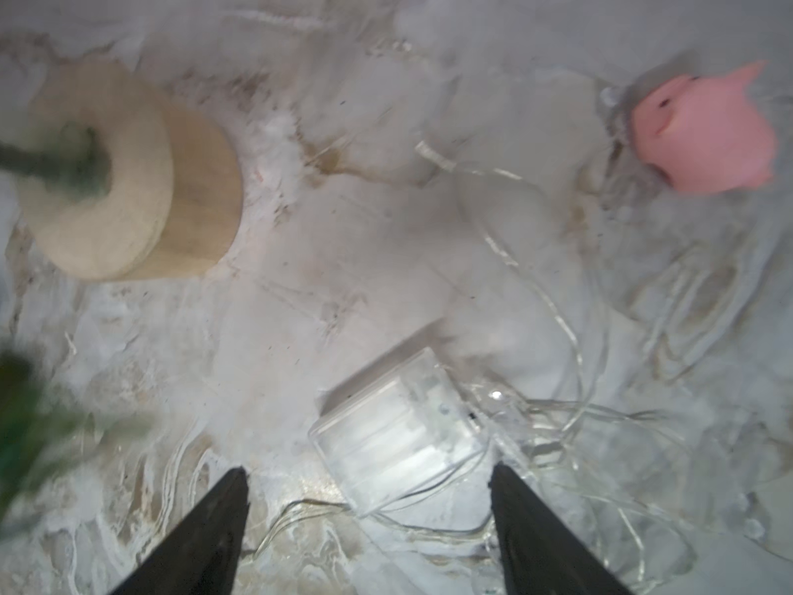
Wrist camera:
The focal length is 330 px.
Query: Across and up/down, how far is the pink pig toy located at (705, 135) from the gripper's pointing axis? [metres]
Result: 0.121 m right; 0.083 m up
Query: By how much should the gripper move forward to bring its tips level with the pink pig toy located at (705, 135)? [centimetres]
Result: approx. 7.0 cm
